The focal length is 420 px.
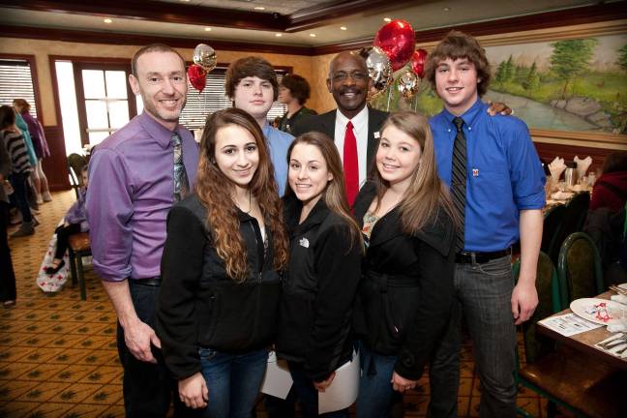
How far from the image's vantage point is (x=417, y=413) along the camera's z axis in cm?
252

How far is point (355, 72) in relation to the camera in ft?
7.94

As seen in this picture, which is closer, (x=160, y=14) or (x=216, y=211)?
(x=216, y=211)

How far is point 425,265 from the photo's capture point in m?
1.50

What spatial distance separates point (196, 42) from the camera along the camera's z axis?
10.4 meters

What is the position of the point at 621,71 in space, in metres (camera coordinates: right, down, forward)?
(4.23, -1.89, 5.77)

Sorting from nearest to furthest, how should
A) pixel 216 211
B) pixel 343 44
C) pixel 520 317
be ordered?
pixel 216 211 → pixel 520 317 → pixel 343 44

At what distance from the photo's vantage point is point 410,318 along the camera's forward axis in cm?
155

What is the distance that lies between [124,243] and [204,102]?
34.1 feet

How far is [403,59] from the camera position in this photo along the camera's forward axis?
4172 millimetres

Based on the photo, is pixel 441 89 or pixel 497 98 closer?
pixel 441 89

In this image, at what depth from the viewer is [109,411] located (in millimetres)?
2609

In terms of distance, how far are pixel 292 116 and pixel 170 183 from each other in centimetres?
407

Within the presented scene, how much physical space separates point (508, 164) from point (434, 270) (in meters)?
0.69

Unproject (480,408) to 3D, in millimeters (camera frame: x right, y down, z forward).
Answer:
(773, 925, 1949)

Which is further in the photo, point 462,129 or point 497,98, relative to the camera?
point 497,98

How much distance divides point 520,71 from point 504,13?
97cm

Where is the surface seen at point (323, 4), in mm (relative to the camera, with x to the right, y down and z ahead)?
(188, -3785, 7789)

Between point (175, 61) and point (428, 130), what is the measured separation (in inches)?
43.0

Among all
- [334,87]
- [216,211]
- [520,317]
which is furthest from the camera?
[334,87]

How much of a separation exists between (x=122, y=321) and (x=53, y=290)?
338 cm

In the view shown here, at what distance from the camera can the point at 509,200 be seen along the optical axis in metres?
1.85

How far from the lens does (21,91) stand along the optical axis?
881 cm
